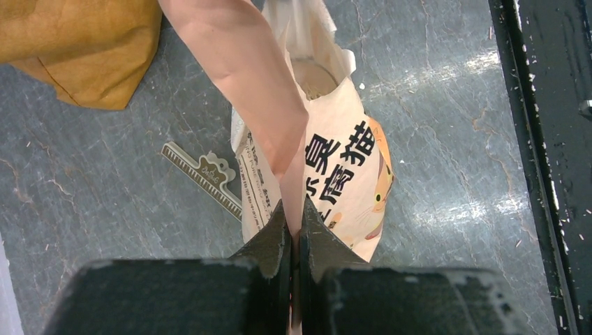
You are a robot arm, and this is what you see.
As the crow flies, the surface at (121, 218) to the surface at (132, 47) is 22.4cm.
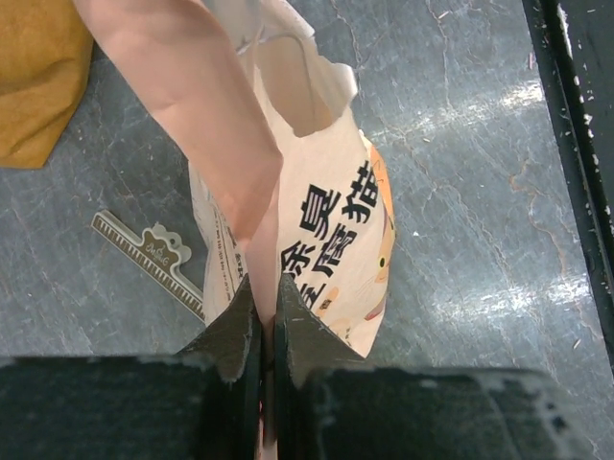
As the crow flies, the surface at (515, 307) to the surface at (37, 250) is 44.5cm.
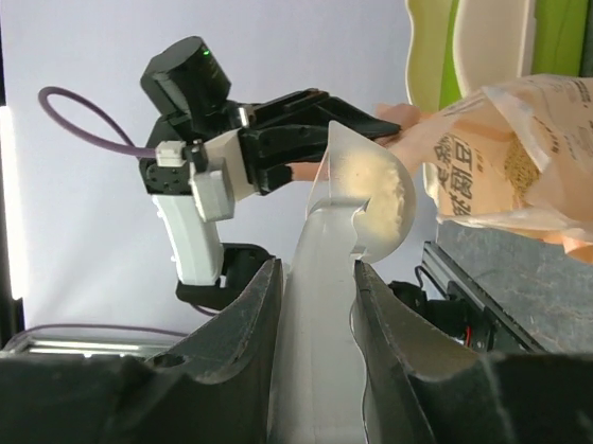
As the crow flies, the surface at (115, 317) to the surface at (355, 53) is 80.9cm.
